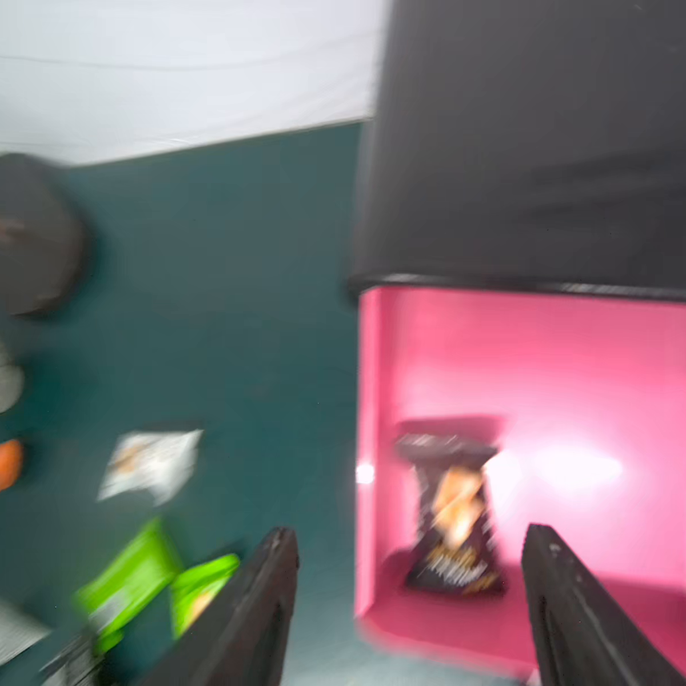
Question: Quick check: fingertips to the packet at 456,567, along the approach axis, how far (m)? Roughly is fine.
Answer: 0.06 meters

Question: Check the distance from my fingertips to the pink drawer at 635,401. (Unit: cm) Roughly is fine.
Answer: 15 centimeters

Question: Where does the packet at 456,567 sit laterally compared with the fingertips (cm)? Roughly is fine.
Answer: Right: 3 centimeters

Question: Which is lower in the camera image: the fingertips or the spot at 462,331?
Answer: The fingertips

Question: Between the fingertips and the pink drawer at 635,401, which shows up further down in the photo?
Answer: The fingertips

